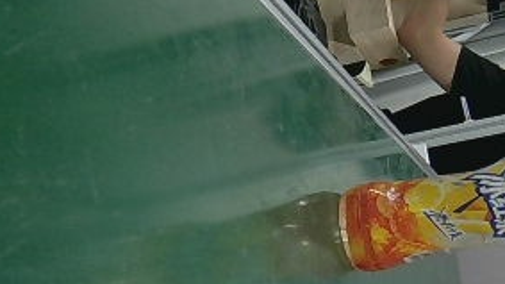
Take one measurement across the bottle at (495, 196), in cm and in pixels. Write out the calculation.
True size ≈ 5.5 cm
Edges: (490, 166), (503, 240)
Size in pixels = sqrt((503 - 490)^2 + (240 - 166)^2) = 75 px
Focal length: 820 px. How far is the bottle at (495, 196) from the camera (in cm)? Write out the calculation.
Depth = focal length * true size / size in pixels = 820 * 5.5 / 75 = 60.1 cm
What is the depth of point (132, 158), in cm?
29.7
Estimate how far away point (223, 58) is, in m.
0.413
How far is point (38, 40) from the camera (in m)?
0.250
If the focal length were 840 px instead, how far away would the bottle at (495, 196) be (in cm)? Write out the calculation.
Depth = focal length * true size / size in pixels = 840 * 5.5 / 75 = 61.6 cm
